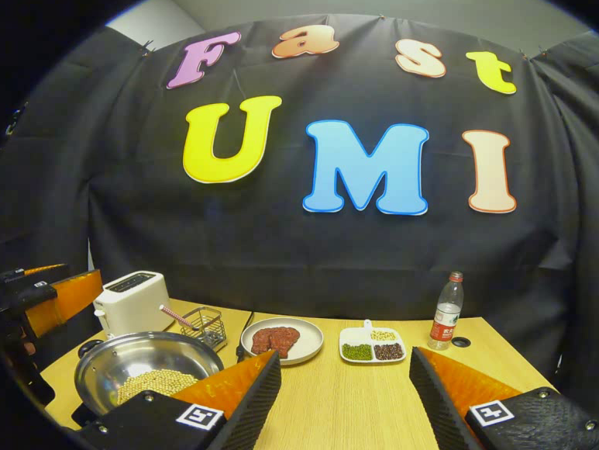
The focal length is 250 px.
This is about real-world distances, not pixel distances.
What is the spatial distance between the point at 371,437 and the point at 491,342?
0.47 metres

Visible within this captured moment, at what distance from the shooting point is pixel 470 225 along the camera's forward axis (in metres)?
0.60

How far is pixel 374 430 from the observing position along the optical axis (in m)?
0.26

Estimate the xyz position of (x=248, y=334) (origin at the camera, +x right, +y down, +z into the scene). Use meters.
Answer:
(-0.144, 0.314, 0.586)

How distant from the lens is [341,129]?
0.68 metres

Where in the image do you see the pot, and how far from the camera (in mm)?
(146,358), 358 mm

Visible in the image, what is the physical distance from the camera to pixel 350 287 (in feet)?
2.32

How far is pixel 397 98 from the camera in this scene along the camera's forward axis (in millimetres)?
643

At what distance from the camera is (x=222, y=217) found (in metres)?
0.77

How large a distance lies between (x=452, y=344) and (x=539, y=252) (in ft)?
1.54

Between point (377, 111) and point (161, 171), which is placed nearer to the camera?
point (377, 111)

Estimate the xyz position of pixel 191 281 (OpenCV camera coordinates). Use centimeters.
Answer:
(-38.8, 21.0, 80.5)

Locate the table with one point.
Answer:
(348, 448)

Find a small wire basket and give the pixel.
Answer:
[204,325]

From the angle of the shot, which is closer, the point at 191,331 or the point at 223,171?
the point at 191,331

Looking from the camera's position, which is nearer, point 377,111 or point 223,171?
point 377,111

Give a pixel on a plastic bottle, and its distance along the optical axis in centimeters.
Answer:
(445, 312), 47.7 centimeters

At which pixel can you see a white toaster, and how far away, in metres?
(132, 302), 0.489 metres

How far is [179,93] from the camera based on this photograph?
2.510ft

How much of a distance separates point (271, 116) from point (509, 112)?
2.641ft

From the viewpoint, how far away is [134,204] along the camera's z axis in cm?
77.3

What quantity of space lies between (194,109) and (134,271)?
2.284 ft

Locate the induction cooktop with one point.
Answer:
(81, 415)
